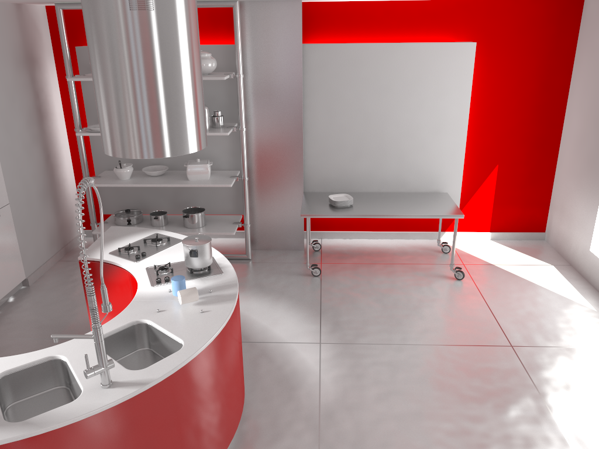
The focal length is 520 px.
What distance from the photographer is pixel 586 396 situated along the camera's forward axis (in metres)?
3.51

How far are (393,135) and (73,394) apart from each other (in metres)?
3.98

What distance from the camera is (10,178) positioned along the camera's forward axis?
481 centimetres

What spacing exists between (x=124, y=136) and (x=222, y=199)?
2783 mm

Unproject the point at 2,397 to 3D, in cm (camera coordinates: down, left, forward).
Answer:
(80, 138, 240)

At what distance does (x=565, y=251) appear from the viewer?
5.53 meters

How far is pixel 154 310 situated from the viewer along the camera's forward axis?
2914mm

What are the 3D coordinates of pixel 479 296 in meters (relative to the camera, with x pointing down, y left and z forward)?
(0.67, -1.67, 4.81)

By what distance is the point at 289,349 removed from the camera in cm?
406

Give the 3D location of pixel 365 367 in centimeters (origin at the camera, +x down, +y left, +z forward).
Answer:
(106, -49, 384)

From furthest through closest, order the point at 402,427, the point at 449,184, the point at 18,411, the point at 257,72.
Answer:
the point at 449,184 > the point at 257,72 > the point at 402,427 > the point at 18,411

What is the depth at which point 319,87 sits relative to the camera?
5285mm

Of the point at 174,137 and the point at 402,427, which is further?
the point at 402,427

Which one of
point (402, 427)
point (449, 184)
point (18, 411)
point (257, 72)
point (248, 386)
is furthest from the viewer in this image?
point (449, 184)

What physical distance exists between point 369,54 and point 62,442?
4311mm

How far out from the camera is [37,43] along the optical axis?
5255 mm

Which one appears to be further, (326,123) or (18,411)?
(326,123)

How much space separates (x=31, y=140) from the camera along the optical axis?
517cm

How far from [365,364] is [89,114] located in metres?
3.85

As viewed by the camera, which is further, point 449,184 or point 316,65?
point 449,184

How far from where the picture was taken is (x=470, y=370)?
12.4 feet

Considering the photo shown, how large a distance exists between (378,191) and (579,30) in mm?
2579

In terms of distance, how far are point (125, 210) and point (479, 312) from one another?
372cm
